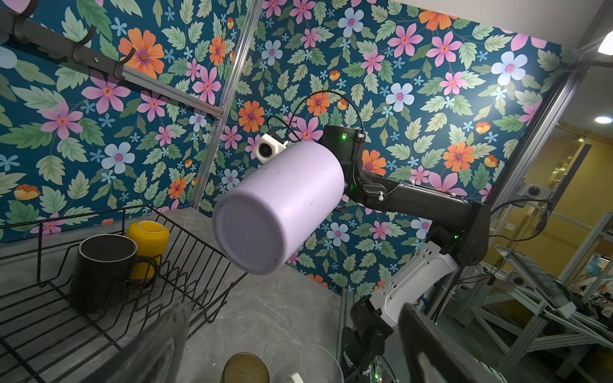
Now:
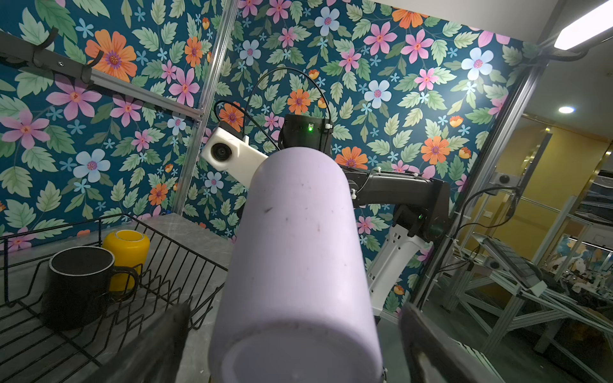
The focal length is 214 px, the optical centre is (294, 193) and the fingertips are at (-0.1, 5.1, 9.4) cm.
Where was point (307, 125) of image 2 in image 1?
[341, 134]
